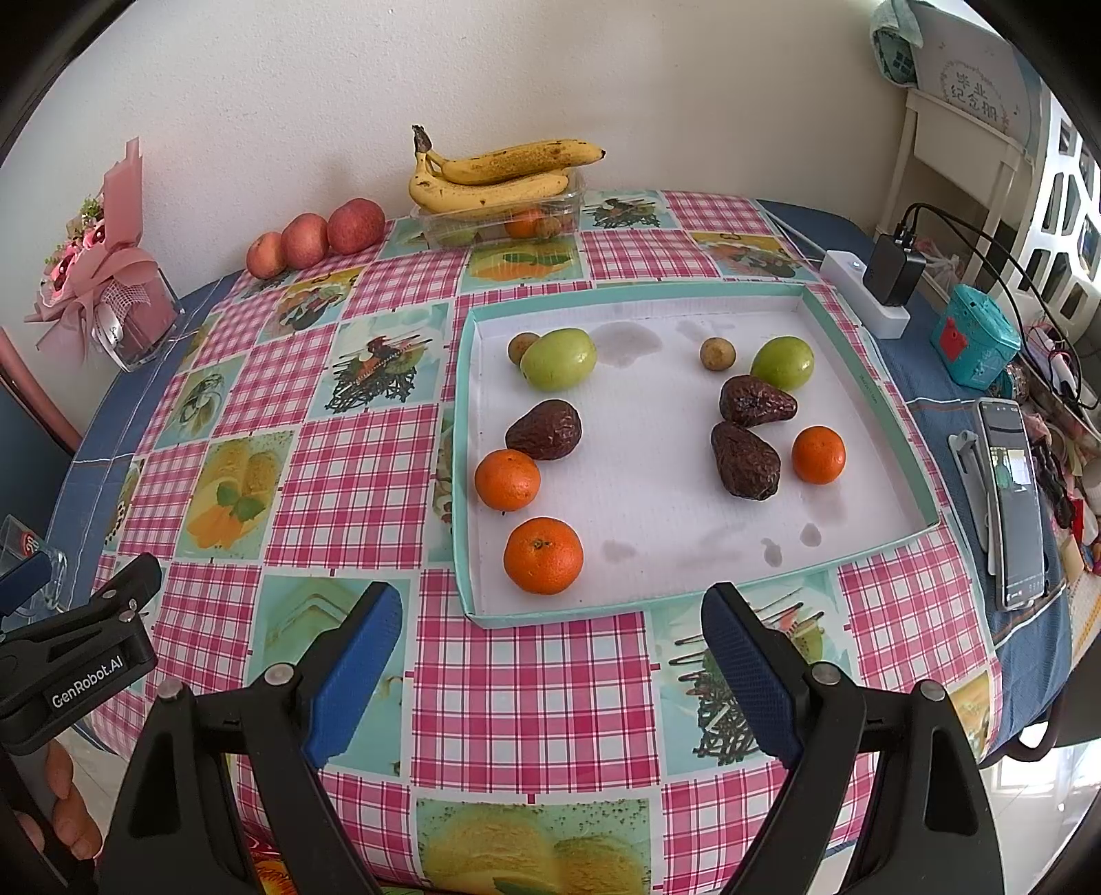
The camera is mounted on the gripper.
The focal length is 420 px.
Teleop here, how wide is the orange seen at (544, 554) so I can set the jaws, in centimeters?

3.8 cm or so.

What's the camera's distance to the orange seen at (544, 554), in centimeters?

About 19.5 cm.

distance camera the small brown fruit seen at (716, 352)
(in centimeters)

Roughly 26.9 cm from the viewpoint.

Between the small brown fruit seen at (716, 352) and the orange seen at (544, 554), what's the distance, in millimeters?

Roughly 185 mm in a straight line.

